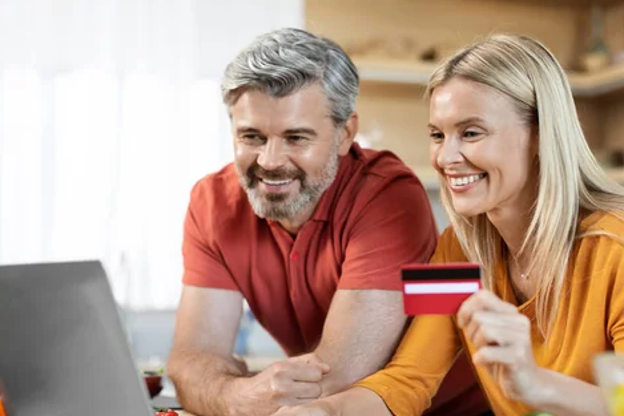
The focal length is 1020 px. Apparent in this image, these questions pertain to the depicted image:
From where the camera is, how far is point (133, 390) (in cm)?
119

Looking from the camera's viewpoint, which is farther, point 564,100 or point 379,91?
point 379,91

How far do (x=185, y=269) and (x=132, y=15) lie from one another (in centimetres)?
218

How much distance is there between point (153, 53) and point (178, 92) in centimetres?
18

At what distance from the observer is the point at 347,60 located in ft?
7.19

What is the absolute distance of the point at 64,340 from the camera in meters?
1.28

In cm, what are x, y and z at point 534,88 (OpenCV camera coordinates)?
(37, -20, 172)

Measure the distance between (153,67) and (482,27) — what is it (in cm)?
152

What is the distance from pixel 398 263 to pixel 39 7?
253 centimetres

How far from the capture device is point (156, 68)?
419 centimetres

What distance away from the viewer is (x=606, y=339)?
159 cm

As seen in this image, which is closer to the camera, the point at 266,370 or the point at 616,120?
the point at 266,370

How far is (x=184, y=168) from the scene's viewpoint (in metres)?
4.21

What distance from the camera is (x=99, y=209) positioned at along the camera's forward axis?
161 inches

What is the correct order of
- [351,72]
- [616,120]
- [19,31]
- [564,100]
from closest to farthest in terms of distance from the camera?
1. [564,100]
2. [351,72]
3. [19,31]
4. [616,120]

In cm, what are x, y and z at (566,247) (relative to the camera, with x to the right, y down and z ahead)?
(41, 6, 165)

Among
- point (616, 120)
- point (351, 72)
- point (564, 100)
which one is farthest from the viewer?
point (616, 120)

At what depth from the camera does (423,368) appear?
1.78 metres

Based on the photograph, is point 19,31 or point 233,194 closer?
point 233,194

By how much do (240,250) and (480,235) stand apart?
0.58 metres

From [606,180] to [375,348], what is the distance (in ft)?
1.70

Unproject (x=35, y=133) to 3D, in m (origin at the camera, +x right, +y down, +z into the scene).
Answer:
(-1.07, -0.29, 3.99)

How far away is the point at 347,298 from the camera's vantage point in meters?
1.96
